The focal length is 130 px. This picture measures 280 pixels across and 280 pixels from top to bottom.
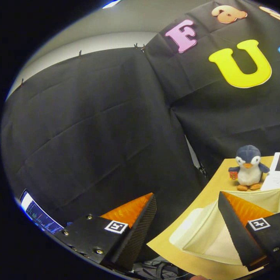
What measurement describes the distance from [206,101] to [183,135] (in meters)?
0.37

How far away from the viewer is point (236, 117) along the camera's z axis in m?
0.61

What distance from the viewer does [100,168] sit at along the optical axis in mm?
735

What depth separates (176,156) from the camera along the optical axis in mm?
934

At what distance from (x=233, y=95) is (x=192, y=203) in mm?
752

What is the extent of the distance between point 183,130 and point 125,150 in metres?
0.52

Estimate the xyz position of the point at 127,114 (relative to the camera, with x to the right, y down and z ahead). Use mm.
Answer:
(-90, -188, 830)

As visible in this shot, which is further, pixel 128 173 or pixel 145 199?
pixel 128 173

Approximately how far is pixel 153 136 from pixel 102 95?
47.9 centimetres

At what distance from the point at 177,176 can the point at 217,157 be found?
372 mm

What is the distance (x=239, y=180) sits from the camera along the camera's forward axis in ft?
1.35

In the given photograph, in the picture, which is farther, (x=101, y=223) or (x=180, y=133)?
(x=180, y=133)

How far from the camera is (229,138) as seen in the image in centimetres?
70.4

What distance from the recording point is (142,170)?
0.84 m

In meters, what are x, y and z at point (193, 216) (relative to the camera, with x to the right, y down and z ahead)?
(0.203, 0.399, 0.439)

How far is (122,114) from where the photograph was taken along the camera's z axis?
818 mm

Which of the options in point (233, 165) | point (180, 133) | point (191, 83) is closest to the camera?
point (233, 165)

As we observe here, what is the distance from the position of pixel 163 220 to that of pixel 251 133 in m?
0.98

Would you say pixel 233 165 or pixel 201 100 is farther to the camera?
pixel 201 100

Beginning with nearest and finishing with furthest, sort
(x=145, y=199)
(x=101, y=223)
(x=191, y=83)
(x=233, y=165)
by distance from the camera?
(x=101, y=223) < (x=145, y=199) < (x=233, y=165) < (x=191, y=83)

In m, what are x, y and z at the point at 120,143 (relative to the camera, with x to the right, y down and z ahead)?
(-0.123, 0.028, 0.803)

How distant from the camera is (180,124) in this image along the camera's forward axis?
1001 mm

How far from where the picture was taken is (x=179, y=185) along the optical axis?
2.985 ft
